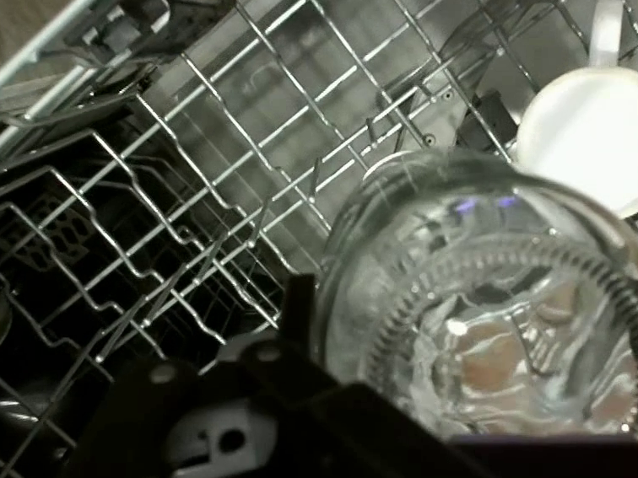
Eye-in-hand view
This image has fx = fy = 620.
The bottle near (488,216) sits 15.5cm from the camera.
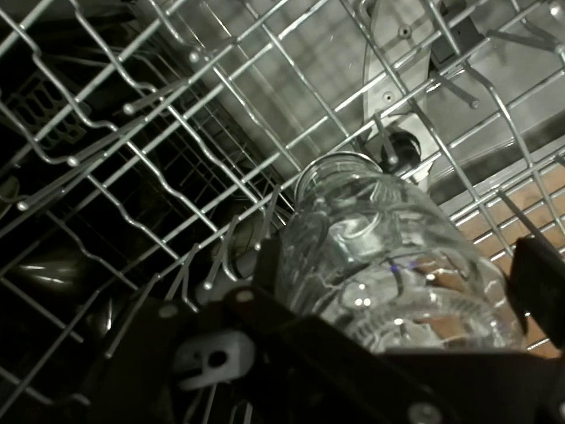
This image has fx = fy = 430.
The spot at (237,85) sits 69.7cm from the camera.
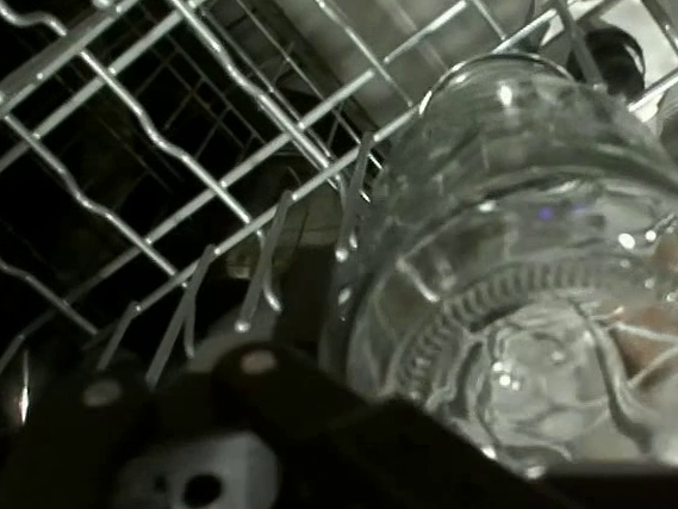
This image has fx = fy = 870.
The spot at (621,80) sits 30.3cm from the camera.
